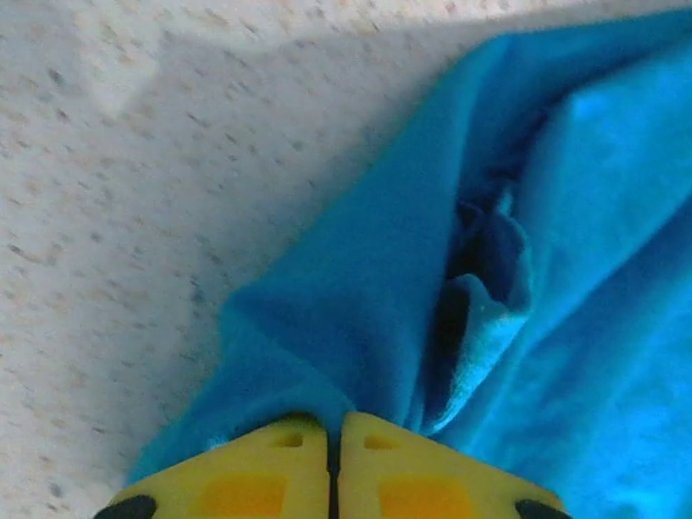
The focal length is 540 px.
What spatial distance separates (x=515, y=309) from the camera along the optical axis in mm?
169

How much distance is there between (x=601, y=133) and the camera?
189 millimetres

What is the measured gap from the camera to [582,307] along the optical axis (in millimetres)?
205

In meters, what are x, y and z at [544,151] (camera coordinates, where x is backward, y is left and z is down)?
(-0.188, -0.069, -0.038)

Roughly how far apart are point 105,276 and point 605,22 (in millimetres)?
199

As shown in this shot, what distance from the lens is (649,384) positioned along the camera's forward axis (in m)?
0.212

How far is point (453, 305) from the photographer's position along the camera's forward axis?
176 millimetres

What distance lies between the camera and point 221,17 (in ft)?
0.561

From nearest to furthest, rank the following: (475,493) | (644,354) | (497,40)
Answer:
(475,493)
(497,40)
(644,354)

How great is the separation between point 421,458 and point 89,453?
15.7 centimetres

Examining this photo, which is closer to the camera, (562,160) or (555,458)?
(562,160)

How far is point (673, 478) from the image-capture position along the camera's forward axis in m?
0.221

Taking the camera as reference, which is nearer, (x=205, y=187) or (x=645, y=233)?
(x=205, y=187)

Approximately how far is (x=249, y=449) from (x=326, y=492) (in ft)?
0.046

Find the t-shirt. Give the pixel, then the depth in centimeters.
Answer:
(630, 260), 20.6 centimeters

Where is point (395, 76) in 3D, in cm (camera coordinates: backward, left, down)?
(-18.6, -1.7, -6.4)

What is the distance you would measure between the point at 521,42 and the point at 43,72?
160 mm

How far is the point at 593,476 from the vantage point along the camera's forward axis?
0.703 feet
